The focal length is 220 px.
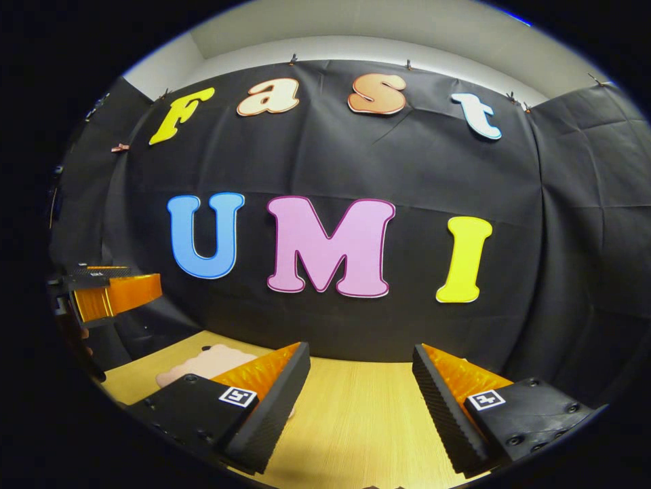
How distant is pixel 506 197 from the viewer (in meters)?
0.517

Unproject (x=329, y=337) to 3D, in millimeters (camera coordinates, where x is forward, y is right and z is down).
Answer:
(665, 5, 353)

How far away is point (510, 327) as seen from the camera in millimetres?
531

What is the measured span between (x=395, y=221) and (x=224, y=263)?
54.7cm

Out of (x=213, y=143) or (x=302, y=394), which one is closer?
(x=302, y=394)

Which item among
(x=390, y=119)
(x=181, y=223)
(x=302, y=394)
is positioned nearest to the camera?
(x=302, y=394)

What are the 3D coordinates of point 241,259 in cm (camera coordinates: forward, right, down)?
(65.2, -26.8, 5.2)

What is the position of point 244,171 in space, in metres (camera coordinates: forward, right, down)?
(0.629, -0.269, -0.263)

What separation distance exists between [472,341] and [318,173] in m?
0.831

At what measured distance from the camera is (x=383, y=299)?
59.8cm

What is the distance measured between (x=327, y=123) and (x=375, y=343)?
83.2cm

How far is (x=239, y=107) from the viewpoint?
617 mm

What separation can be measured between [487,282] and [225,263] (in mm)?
855

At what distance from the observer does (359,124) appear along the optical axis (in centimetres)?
58.4

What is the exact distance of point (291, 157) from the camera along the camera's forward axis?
0.613m

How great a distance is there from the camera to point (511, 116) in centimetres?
49.6

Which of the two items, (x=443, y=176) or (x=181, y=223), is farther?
(x=181, y=223)

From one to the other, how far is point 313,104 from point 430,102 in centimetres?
41.1

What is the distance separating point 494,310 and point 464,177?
0.523 m

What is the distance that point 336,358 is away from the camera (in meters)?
0.695

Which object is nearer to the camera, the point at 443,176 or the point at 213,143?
the point at 443,176

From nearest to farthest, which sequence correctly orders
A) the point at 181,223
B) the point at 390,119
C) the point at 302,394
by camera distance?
the point at 302,394, the point at 390,119, the point at 181,223

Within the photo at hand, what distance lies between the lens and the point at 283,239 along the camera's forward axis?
24.60 inches
